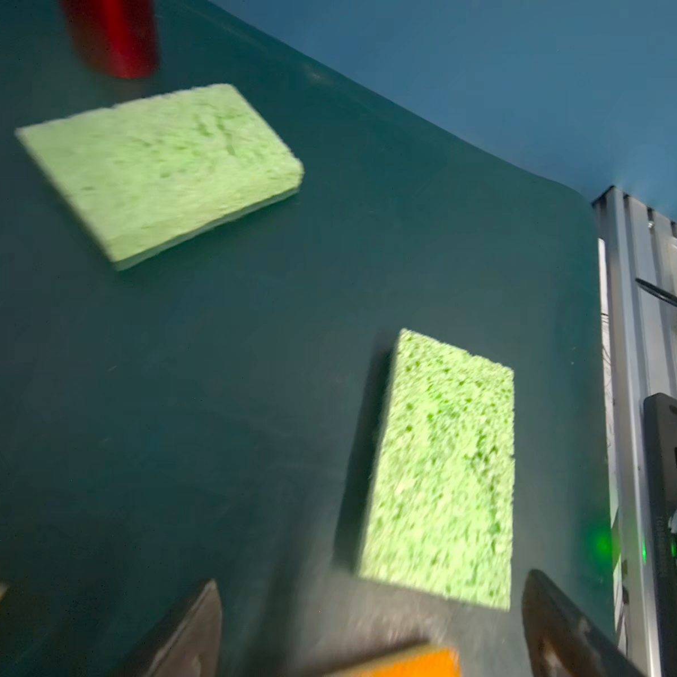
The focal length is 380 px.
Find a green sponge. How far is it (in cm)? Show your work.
Pixel: (444, 469)
Endpoints: (432, 593), (471, 355)
Size in pixels = √((471 − 432)² + (593 − 355)²) = 241 px
True size ≈ 11.4 cm
Distance = focal length × true size / size in pixels = 380 × 11.4 / 241 = 18.0 cm
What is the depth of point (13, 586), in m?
0.13
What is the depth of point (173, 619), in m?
0.08
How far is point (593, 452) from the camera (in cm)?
24.0
